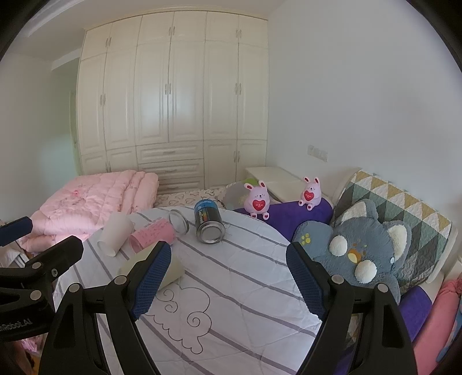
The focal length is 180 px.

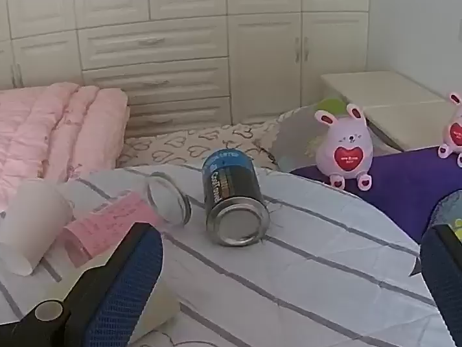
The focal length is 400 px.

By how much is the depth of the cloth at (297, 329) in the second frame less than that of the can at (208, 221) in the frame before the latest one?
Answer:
7.5 centimetres.
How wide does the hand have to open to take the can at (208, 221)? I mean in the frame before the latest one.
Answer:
6.2 centimetres.
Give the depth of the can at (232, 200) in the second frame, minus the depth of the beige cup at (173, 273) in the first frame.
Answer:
11.4 centimetres.
